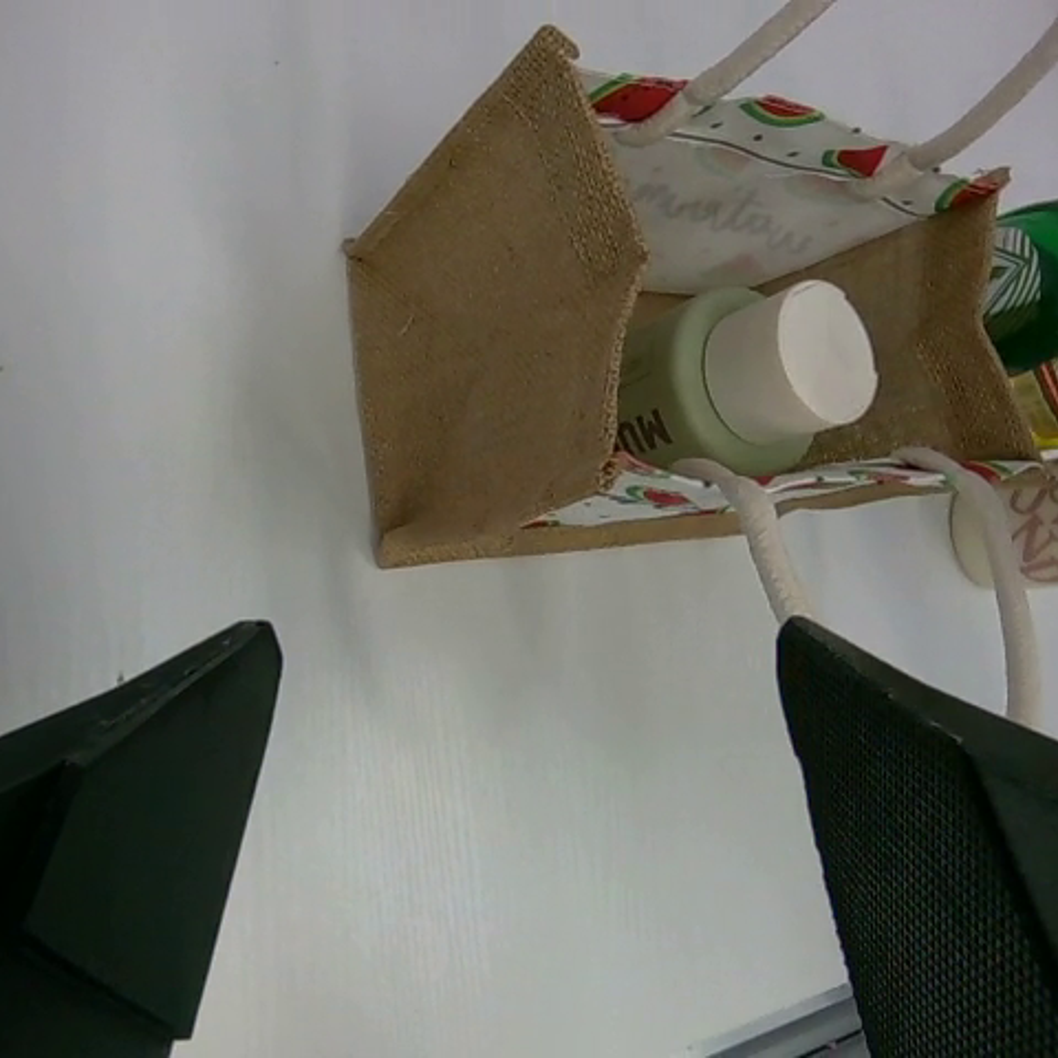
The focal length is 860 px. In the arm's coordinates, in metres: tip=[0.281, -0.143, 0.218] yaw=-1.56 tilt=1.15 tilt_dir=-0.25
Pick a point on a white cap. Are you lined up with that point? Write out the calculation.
White cap: pixel (790, 362)
Spot straight below the gripper: (250, 681)
Gap right in the picture ≈ 0.121 m
Gap up in the picture ≈ 0.094 m
Picture right, in the arm's axes = (cos(yaw), sin(yaw)) = (cos(-1.56), sin(-1.56)) = (0.011, -1.000)
Picture up, in the arm's axes = (-sin(yaw), cos(yaw)) = (1.000, 0.011)
Move = gap right * picture right + gap up * picture up = 0.121 * (0.011, -1.000) + 0.094 * (1.000, 0.011) = (0.095, -0.120) m
Target = tip + move = (0.281, -0.143) + (0.095, -0.120) = (0.376, -0.263) m
Length of the move = sqrt(0.095^2 + (-0.120)^2) = 0.153 m
Lined up (within 0.02 m)? 0.153 >= 0.02, so no
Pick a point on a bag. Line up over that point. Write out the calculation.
Bag: pixel (750, 188)
Spot straight below the gripper: (250, 681)
Gap right in the picture ≈ 0.150 m
Gap up in the picture ≈ 0.187 m
Picture right, in the arm's axes = (cos(yaw), sin(yaw)) = (cos(-1.56), sin(-1.56)) = (0.011, -1.000)
Picture up, in the arm's axes = (-sin(yaw), cos(yaw)) = (1.000, 0.011)
Move = gap right * picture right + gap up * picture up = 0.150 * (0.011, -1.000) + 0.187 * (1.000, 0.011) = (0.189, -0.148) m
Target = tip + move = (0.281, -0.143) + (0.189, -0.148) = (0.470, -0.291) m
Length of the move = sqrt(0.189^2 + (-0.148)^2) = 0.240 m
Lined up before moving (within 0.02 m)? 0.240 >= 0.02, so no
